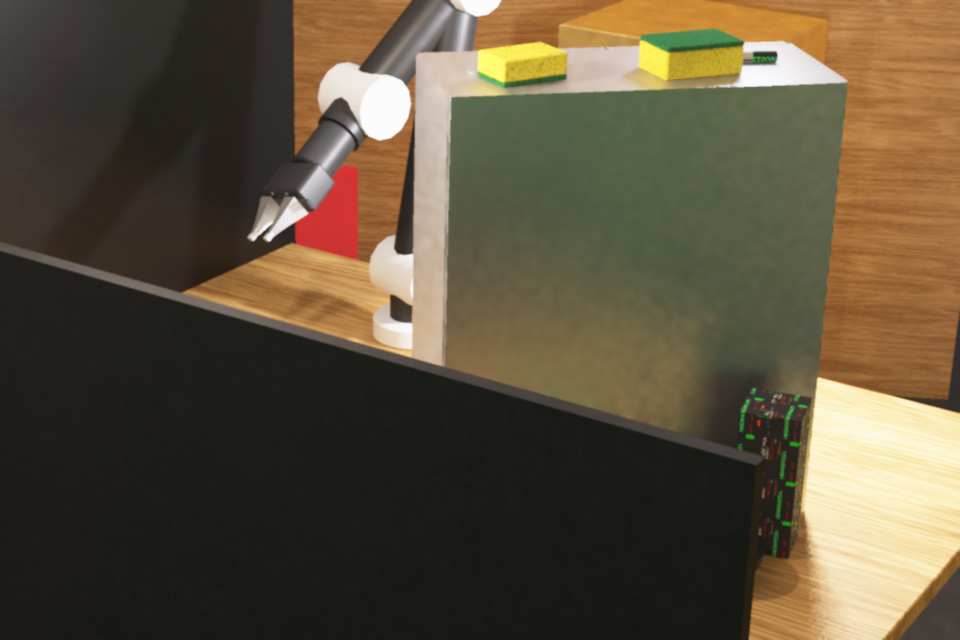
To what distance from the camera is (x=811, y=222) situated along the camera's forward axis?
7.714 ft

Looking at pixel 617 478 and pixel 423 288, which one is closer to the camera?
pixel 617 478

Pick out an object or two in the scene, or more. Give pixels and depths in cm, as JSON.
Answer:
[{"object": "battery", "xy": [760, 56], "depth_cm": 235.9}]

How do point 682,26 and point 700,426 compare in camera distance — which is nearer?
point 700,426

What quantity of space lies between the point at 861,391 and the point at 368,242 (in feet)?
7.874

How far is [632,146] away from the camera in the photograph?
2260 mm

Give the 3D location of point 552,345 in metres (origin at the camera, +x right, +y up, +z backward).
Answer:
(0.088, -0.031, -2.334)

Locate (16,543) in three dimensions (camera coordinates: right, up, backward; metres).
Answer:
(-0.551, -0.266, -2.299)

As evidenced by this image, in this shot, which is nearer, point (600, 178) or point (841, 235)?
point (600, 178)

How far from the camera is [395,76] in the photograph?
2.839m

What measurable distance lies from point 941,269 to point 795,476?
2.732m

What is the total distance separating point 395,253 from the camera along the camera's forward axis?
2.953 meters

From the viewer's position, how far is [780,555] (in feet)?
7.847

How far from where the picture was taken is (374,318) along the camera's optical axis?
117.95 inches

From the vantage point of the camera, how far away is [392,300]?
9.775 feet

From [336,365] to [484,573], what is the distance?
0.835 ft

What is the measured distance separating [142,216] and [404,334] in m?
0.461

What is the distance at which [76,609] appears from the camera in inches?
89.63
